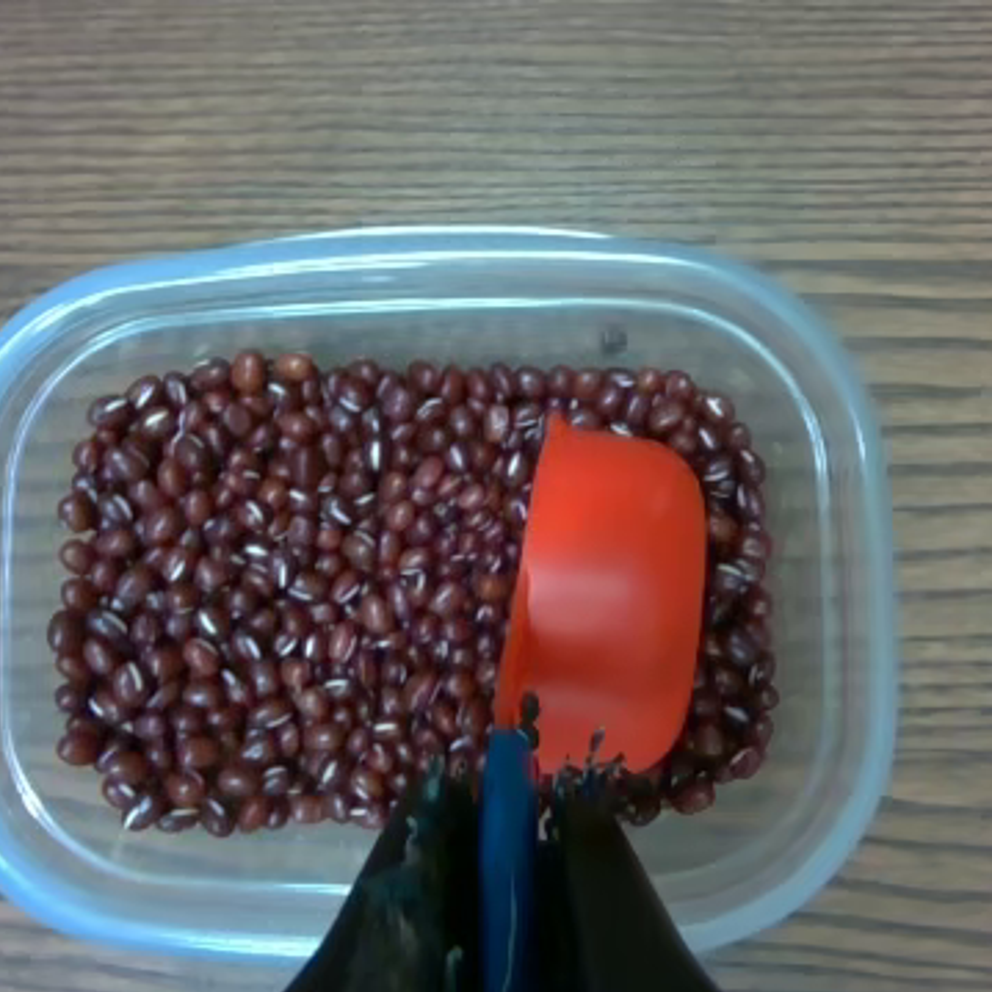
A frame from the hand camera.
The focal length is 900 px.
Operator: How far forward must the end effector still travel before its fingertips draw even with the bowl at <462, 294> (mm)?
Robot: 81 millimeters from the fingertips.
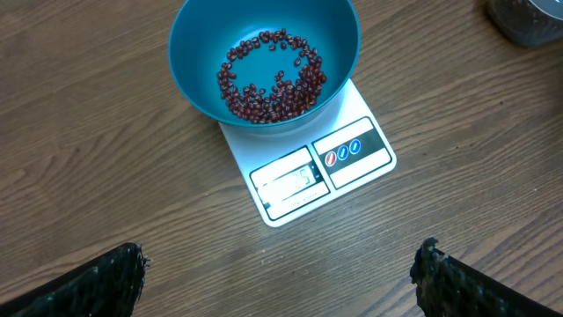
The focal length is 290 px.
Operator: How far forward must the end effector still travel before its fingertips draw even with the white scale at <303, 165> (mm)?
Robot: 192 millimeters from the fingertips.
